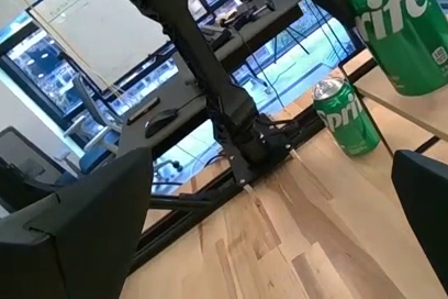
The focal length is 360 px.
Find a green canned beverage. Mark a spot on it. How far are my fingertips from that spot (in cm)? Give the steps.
Where the fingertips would meet: pixel (283, 161), depth ≈ 10.9 cm
Green canned beverage: pixel (343, 115), depth ≈ 51.7 cm
Forward = object depth - fingertip depth = 51.7 - 10.9 = 40.8 cm
Right of the fingertips ≈ 12.7 cm
Down from the fingertips ≈ 0.3 cm
Total distance = √(forward² + right² + down²) = √(40.8² + 12.7² + 0.3²) = 42.7 cm
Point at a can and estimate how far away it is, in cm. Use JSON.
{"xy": [409, 35], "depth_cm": 28.6}
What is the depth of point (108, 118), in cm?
305.1
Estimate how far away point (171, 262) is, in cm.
63.1
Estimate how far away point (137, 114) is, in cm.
139.3
